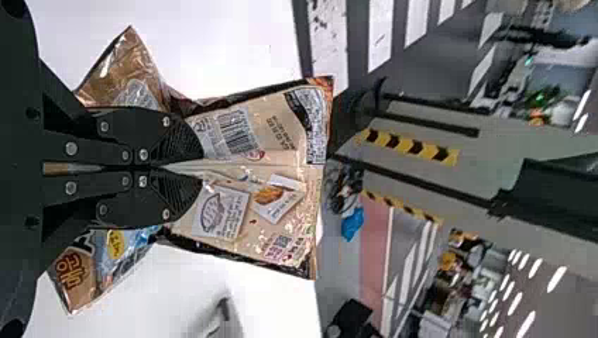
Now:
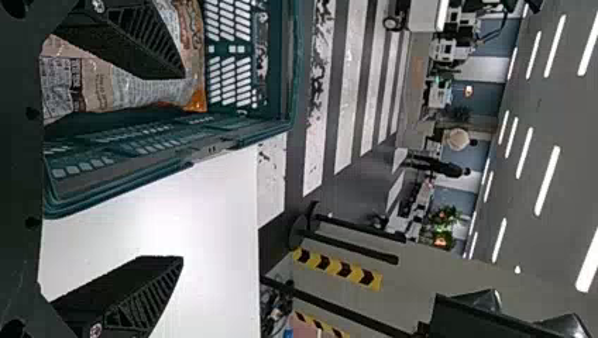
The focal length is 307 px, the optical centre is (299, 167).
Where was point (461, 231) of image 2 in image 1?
[564, 115]
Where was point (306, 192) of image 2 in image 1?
[373, 67]
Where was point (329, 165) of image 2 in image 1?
[399, 36]
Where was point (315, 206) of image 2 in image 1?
[383, 84]
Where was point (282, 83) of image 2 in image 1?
out of view
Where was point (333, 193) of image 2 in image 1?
[405, 70]
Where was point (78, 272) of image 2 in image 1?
[63, 33]
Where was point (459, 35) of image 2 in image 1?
out of view
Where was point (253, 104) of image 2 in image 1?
out of view
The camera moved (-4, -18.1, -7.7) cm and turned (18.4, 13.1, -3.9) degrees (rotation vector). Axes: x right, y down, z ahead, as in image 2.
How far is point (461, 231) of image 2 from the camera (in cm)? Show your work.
In image 1: (564, 115)
Lens distortion: small
With the camera's turn undone = (564, 115) rotated by (-18.4, -13.1, 3.9) degrees = (461, 229)
Shift in y = 229 − 231 = -2 px, too small to triangulate
Estimated depth ≈ 1309.0 cm
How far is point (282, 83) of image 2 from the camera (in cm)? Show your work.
In image 1: out of view, so can't triangulate
Estimated depth ≈ 39.0 cm
